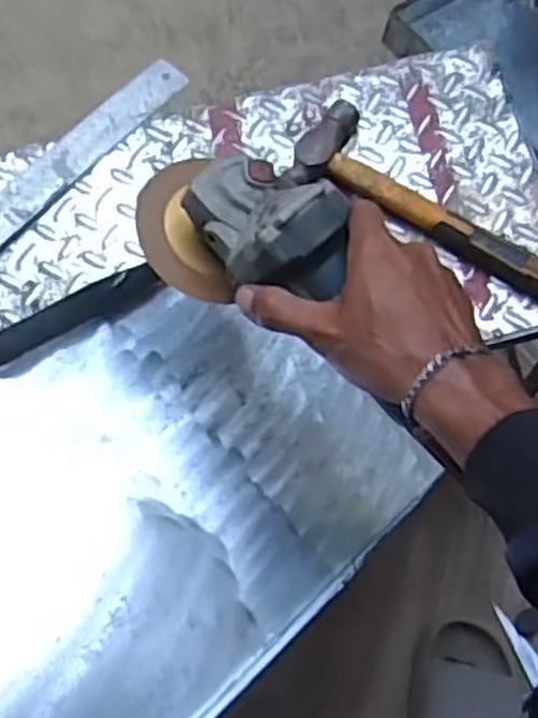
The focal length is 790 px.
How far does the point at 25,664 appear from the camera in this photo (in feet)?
1.582

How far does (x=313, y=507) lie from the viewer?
1.891 feet

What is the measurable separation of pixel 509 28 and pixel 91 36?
0.596 meters

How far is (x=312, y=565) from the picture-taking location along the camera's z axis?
0.559 m

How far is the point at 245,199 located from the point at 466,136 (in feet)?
1.113

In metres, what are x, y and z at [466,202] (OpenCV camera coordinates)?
(0.177, -0.141, 0.691)

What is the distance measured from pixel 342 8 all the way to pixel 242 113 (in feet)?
1.650

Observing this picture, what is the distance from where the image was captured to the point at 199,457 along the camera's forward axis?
0.567m

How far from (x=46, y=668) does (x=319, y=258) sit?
0.285 metres

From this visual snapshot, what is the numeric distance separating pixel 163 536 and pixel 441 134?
0.434 m

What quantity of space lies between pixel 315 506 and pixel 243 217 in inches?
9.00

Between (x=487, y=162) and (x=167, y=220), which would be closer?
(x=167, y=220)

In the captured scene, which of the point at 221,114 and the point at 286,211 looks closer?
the point at 286,211

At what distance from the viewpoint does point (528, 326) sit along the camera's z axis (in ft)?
2.126

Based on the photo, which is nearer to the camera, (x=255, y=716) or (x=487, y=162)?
(x=487, y=162)

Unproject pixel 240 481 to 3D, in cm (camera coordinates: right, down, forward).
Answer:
(-1.9, 8.6, 56.8)

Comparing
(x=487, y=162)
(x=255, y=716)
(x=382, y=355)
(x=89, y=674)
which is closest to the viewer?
(x=382, y=355)

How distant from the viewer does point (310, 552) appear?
1.847 ft

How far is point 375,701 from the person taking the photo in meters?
0.865

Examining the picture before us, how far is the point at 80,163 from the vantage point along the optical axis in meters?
0.743

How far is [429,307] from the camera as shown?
1.329ft

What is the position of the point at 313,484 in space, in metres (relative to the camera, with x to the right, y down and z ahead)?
(0.033, 0.091, 0.583)

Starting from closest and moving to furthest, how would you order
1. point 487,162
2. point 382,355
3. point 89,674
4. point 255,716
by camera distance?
point 382,355 < point 89,674 < point 487,162 < point 255,716
